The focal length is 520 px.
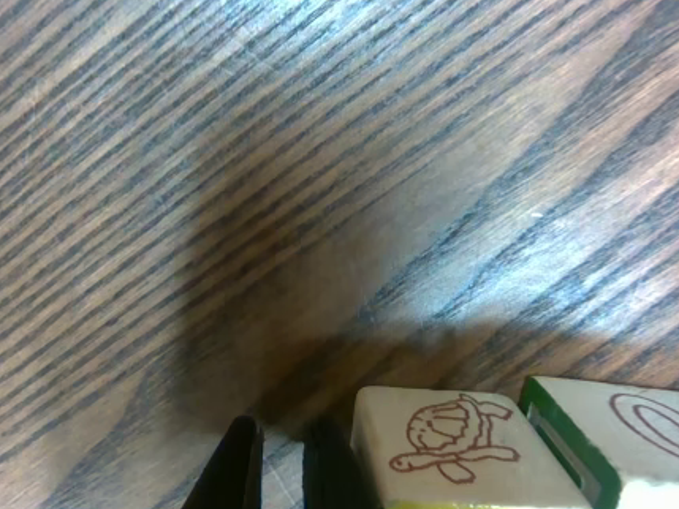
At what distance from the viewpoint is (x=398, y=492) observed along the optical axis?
0.232 feet

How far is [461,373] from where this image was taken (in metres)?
0.100

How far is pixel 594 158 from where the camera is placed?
0.298 ft

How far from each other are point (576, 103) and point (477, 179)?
1.9cm

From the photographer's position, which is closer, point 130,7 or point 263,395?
point 130,7

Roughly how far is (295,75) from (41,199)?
0.162 feet

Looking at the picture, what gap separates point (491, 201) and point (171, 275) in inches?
2.27

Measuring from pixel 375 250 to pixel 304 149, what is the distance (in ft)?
0.071

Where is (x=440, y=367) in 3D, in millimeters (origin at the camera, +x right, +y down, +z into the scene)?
(19, 21, 99)

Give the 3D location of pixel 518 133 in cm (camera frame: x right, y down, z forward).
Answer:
(2.9, -2.0, 8.9)

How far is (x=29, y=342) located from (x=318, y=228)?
0.060 metres

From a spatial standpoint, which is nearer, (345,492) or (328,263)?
(345,492)

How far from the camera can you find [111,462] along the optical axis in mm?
100

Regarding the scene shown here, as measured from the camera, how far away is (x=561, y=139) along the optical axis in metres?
0.090

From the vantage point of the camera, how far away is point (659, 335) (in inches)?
3.95

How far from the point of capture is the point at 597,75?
0.286 ft

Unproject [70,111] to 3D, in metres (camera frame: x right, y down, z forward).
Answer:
(-0.045, -0.024, 0.082)

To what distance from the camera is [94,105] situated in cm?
8.2

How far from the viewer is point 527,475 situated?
0.255 ft

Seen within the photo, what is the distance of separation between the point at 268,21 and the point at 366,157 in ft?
0.088

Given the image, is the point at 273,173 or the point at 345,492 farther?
the point at 273,173
